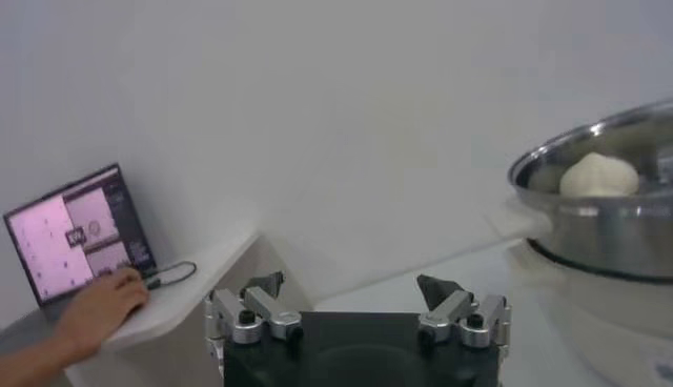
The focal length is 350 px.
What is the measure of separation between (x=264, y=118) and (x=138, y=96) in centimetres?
28.5

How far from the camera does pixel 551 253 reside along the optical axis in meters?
0.336

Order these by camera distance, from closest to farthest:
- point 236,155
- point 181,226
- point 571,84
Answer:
point 571,84 → point 236,155 → point 181,226

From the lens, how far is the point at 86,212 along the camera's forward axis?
78.0cm

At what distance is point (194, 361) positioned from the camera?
34.90 inches

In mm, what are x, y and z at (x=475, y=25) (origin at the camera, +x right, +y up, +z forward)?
(245, 301, 612)

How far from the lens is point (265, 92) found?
69.7cm

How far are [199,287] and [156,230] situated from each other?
35.8 centimetres

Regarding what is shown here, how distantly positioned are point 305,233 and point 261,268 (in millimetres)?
139

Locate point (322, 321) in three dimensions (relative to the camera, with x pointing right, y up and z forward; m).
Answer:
(-0.008, -0.061, 0.168)

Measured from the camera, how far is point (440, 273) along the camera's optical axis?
0.685m

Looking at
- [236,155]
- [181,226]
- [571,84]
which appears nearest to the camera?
[571,84]

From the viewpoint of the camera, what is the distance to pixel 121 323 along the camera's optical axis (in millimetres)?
504

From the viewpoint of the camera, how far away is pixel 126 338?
0.455 metres

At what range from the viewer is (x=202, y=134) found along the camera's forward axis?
736 millimetres

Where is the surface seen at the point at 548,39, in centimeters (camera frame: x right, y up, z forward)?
(36.6, 27.0, 59.7)

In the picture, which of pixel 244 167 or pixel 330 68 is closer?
pixel 330 68

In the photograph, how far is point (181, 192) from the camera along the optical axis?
776 mm

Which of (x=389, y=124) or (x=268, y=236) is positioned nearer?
(x=389, y=124)

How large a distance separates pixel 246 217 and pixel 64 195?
0.428m

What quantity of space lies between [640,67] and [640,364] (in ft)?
1.696

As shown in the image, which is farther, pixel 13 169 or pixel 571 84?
pixel 13 169

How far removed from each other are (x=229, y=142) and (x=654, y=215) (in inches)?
26.73
